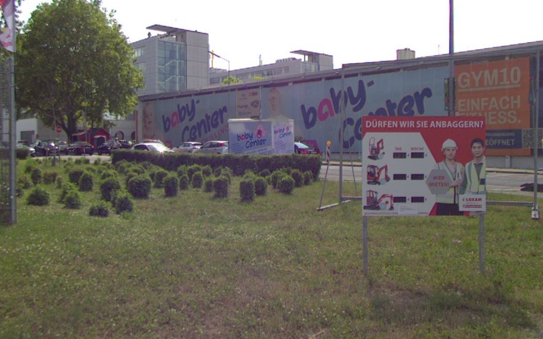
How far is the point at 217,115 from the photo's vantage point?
177 ft

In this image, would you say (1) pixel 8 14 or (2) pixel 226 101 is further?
(2) pixel 226 101

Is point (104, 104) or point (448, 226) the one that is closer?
point (448, 226)

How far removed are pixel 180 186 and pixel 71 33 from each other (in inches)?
2273

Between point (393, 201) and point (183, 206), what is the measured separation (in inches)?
245

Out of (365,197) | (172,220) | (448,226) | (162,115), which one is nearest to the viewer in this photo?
(365,197)

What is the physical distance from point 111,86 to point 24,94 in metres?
11.1

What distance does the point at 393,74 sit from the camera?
38970 mm

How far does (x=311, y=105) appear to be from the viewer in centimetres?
4472

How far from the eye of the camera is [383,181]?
17.5 ft

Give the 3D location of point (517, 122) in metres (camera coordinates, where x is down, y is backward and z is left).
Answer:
(-2.91, -33.16, -15.47)

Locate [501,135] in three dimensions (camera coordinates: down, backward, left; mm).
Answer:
(-2187, -33871, -14769)

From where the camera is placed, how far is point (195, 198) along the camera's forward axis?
1177cm

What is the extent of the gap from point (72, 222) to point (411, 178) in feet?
15.4

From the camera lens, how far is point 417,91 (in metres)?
37.7

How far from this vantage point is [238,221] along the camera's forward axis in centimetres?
940

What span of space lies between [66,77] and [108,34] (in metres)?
10.7

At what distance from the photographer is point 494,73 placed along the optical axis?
3391cm

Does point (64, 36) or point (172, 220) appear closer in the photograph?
point (172, 220)

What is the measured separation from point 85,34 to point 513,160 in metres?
51.6

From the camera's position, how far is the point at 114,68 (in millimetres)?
66718

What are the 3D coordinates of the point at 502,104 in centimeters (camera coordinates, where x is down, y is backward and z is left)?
(-409, -3358, -1478)

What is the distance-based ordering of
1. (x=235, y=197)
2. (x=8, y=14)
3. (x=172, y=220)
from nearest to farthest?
1. (x=8, y=14)
2. (x=172, y=220)
3. (x=235, y=197)
